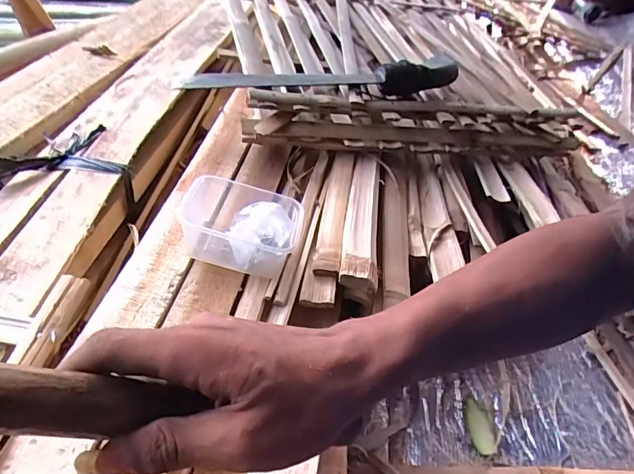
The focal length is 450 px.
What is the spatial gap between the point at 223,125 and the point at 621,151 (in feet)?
2.443

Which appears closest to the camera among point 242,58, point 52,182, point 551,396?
point 52,182

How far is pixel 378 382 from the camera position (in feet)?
0.701

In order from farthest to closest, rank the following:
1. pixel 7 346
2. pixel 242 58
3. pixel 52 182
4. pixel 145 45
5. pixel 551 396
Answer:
1. pixel 145 45
2. pixel 242 58
3. pixel 551 396
4. pixel 52 182
5. pixel 7 346

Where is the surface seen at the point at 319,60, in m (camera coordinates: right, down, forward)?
(0.003, -0.271, 0.699)

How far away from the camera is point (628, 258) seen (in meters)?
0.286

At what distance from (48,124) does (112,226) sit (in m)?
0.164

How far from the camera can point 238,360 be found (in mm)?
188

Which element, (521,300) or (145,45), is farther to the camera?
(145,45)

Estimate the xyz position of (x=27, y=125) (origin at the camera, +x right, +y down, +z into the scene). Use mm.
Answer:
(-327, -126, 511)

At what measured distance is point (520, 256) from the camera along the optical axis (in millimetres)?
283

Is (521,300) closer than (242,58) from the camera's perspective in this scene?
Yes

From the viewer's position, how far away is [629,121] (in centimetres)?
93.4

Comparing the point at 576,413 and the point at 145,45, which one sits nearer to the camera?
the point at 576,413

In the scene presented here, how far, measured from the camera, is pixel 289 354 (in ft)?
0.656

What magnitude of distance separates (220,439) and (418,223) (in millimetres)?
404

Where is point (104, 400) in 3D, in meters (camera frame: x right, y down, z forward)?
(-0.084, 0.065, 0.179)

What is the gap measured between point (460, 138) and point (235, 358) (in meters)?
0.515

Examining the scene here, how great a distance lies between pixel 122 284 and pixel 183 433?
0.775 feet

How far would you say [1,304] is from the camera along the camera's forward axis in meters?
0.348

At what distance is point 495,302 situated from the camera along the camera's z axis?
0.256 m

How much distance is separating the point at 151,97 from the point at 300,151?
210mm

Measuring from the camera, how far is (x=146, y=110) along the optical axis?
56.6 centimetres
